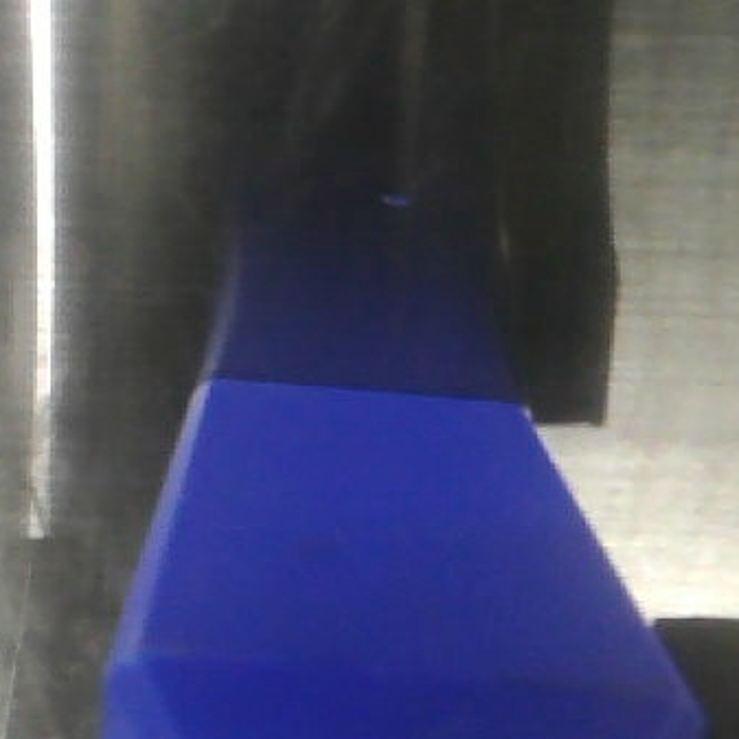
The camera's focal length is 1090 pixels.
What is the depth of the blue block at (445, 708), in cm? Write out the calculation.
True size ≈ 4.4 cm
Edges: (108, 696), (697, 717)
Size in the image = √((697 - 108)² + (717 - 696)²) = 589 px
Distance from the camera = focal length · true size / size in the image = 1090 · 4.4 / 589 = 8.1 cm
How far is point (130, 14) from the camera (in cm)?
12.6
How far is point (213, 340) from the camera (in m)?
0.14
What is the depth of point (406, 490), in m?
0.11
